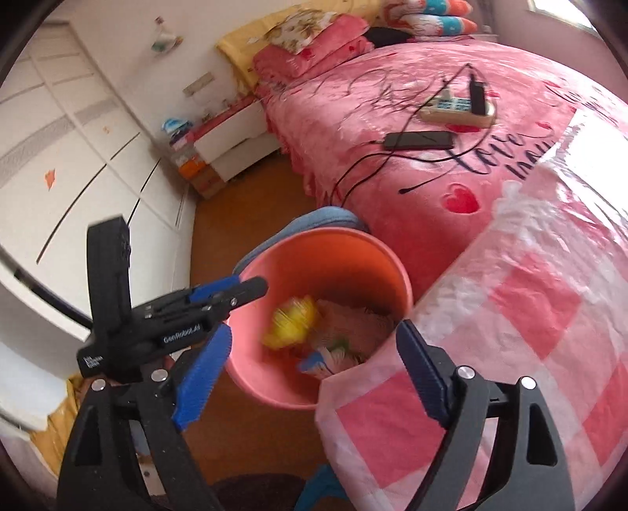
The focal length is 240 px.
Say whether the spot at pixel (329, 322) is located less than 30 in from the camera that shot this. yes
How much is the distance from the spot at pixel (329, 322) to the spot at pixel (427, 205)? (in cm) 21.8 cm
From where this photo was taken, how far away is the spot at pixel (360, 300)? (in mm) 389 mm
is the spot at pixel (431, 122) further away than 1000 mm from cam no
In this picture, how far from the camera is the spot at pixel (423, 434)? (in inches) 3.6 in
